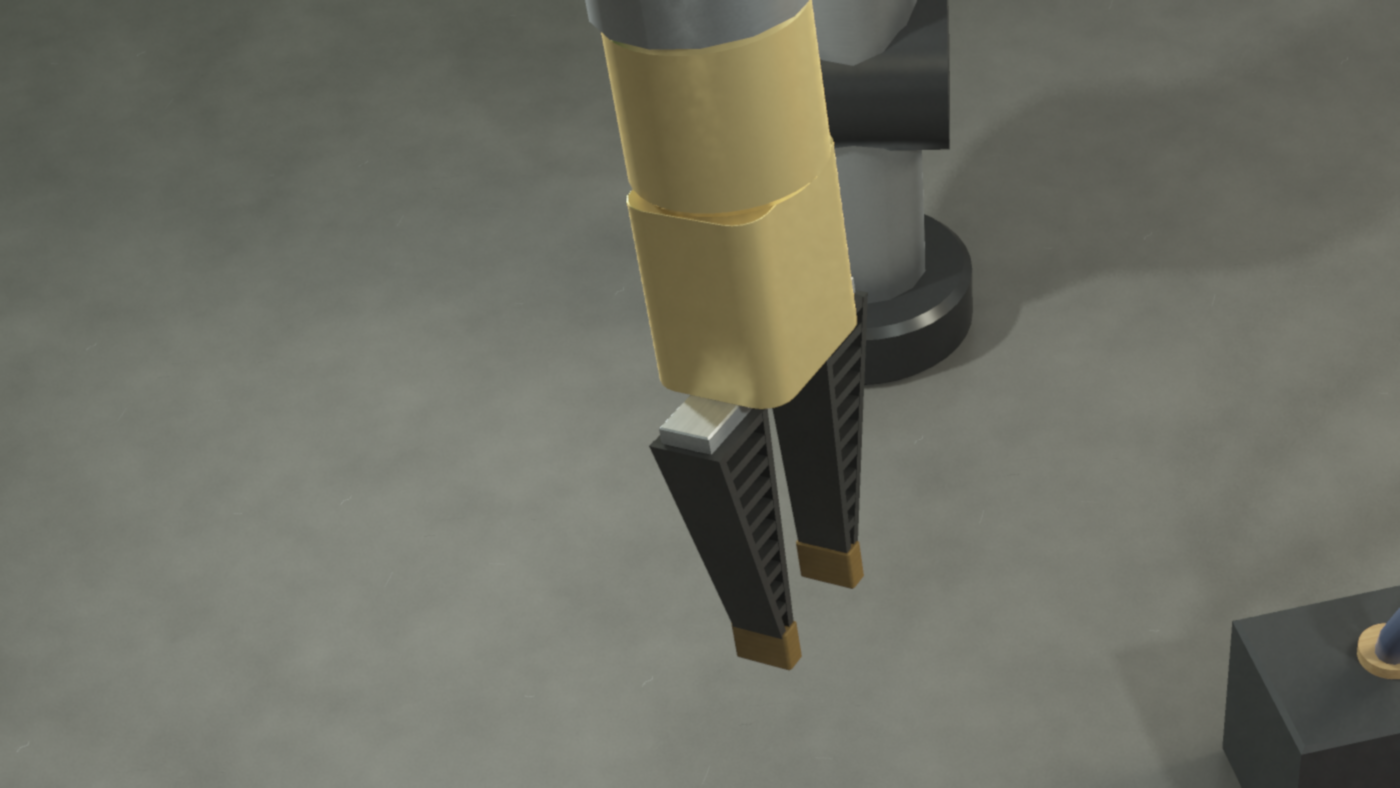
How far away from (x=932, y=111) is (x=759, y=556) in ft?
1.423

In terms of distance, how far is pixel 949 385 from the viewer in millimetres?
1237

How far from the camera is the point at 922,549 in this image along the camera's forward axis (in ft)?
3.791

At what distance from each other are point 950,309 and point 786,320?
521 millimetres

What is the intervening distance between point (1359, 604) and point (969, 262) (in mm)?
315

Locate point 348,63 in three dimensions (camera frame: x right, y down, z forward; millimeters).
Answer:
(-201, -189, 1487)

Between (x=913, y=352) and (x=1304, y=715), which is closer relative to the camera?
(x=1304, y=715)

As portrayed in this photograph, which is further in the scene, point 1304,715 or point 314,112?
point 314,112

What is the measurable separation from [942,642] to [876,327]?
0.175 meters

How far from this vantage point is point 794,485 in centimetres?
80.4

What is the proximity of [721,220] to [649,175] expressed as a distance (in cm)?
2.3

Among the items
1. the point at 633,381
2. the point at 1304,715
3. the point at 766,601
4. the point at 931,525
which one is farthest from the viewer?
the point at 633,381

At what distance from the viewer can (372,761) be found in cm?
108.7

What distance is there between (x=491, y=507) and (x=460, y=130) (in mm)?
305

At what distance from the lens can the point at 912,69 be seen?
113.8 centimetres

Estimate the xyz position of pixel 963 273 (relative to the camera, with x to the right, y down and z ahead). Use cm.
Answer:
(12.6, -5.8, 124.5)

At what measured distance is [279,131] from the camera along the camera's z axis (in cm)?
144.1

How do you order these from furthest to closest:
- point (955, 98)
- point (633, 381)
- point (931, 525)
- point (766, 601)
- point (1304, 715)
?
1. point (955, 98)
2. point (633, 381)
3. point (931, 525)
4. point (1304, 715)
5. point (766, 601)

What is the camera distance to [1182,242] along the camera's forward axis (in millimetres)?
1304

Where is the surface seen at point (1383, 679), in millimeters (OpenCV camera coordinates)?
(255, 107, 974)

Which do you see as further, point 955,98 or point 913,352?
point 955,98

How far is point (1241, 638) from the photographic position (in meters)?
0.998

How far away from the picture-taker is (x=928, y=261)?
1.253 metres
